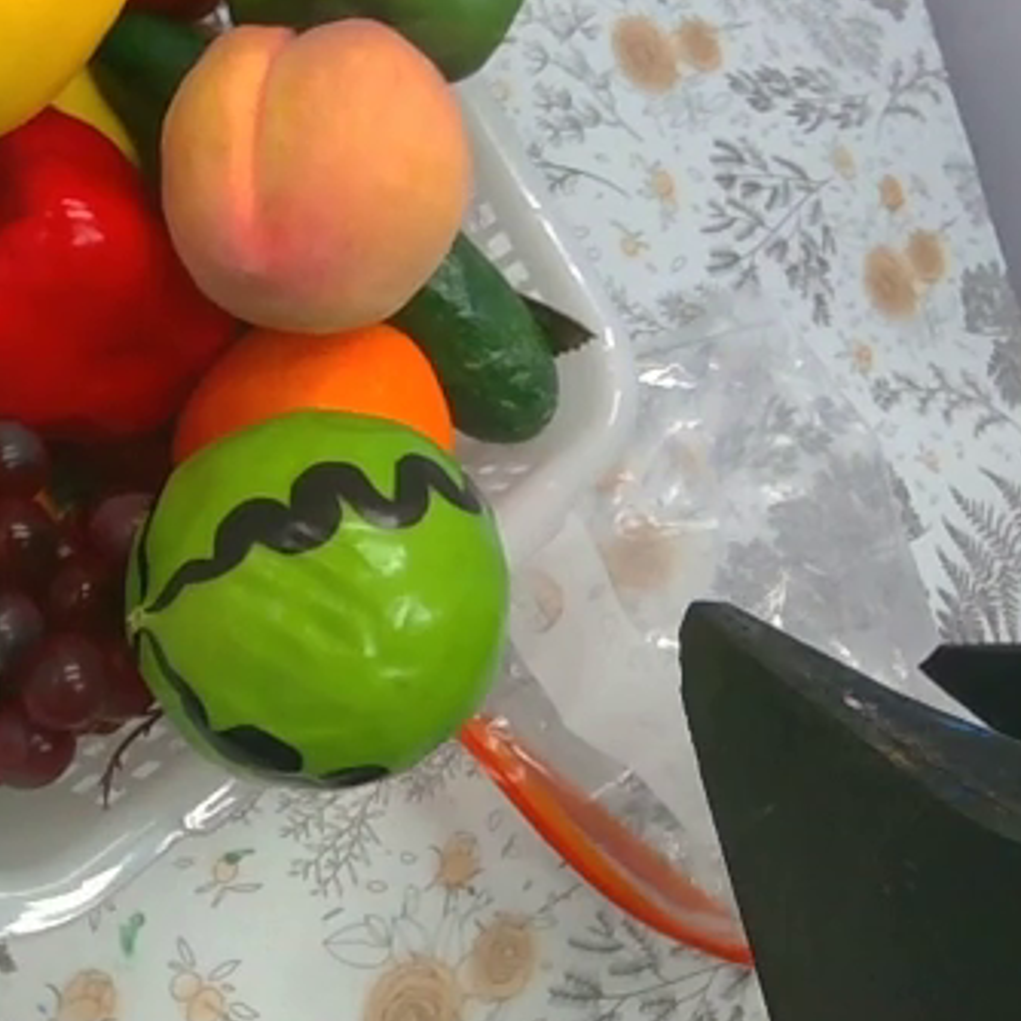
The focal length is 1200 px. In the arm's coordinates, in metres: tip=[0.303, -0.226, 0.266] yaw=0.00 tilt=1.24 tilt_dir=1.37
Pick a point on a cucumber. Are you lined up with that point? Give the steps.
Cucumber: pixel (481, 337)
Where the gripper would land if lowered straight down: (30, 721)
Error right in the picture ≈ 0.123 m
Error up in the picture ≈ 0.117 m
Picture right, in the arm's axes = (cos(yaw), sin(yaw)) = (cos(0.00), sin(0.00)) = (1.000, 0.000)
Picture up, in the arm's axes = (-sin(yaw), cos(yaw)) = (0.000, 1.000)
Move = error right × picture right + error up × picture up = 0.123 × (1.000, 0.000) + 0.117 × (0.000, 1.000) = (0.123, 0.117) m
New position = tip + move = (0.303, -0.226) + (0.123, 0.117) = (0.426, -0.109) m
Length of the move = √(0.123² + 0.117²) = 0.170 m
Lined up (within 0.02 m)? 0.170 ≥ 0.02, so no
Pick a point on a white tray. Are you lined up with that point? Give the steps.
White tray: pixel (35, 857)
Where the gripper would land if lowered straight down: (30, 721)
Error right in the picture ≈ 0.008 m
Error up in the picture ≈ -0.028 m
Picture right, in the arm's axes = (cos(yaw), sin(yaw)) = (cos(0.00), sin(0.00)) = (1.000, 0.000)
Picture up, in the arm's axes = (-sin(yaw), cos(yaw)) = (0.000, 1.000)
Move = error right × picture right + error up × picture up = 0.008 × (1.000, 0.000) + (-0.028) × (0.000, 1.000) = (0.008, -0.028) m
New position = tip + move = (0.303, -0.226) + (0.008, -0.028) = (0.311, -0.254) m
Length of the move = √(0.008² + (-0.028)²) = 0.029 m
Lined up (within 0.02 m)? 0.029 ≥ 0.02, so no
